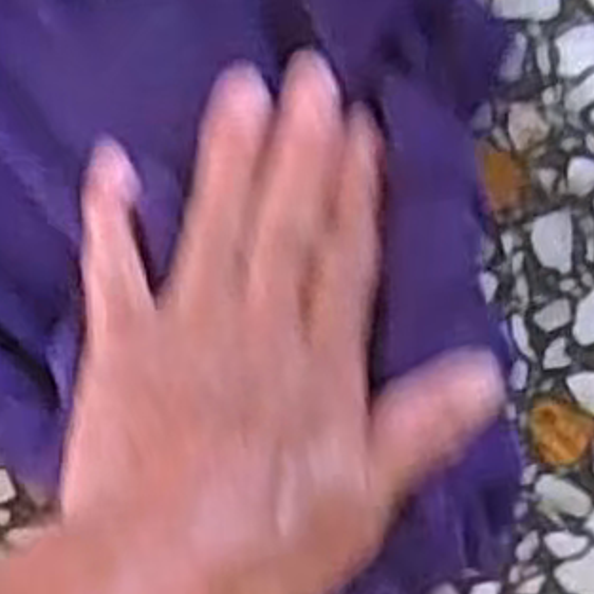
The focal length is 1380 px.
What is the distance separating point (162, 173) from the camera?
414 millimetres

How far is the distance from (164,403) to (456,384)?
0.274ft

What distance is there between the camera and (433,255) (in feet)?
1.325

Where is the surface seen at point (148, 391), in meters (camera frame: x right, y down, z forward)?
(-0.041, 0.026, 0.382)

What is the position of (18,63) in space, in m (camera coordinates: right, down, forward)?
(-0.086, -0.072, 0.425)

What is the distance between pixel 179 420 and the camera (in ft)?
1.222

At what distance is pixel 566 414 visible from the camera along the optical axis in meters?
0.419

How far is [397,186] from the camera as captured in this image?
41.0 centimetres

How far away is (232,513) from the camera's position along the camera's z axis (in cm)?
35.8

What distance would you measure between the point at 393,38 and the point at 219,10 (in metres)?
0.055

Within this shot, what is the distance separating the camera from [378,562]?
1.266 ft

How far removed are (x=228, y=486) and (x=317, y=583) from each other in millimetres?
39

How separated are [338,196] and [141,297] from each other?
0.065 metres

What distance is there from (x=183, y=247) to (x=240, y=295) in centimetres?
2.3

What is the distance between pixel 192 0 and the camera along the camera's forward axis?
427 millimetres

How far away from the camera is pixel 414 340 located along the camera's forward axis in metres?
0.399

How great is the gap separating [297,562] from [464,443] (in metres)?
0.061

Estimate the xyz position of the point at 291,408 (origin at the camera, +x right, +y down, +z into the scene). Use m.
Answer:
(-0.002, 0.031, 0.382)
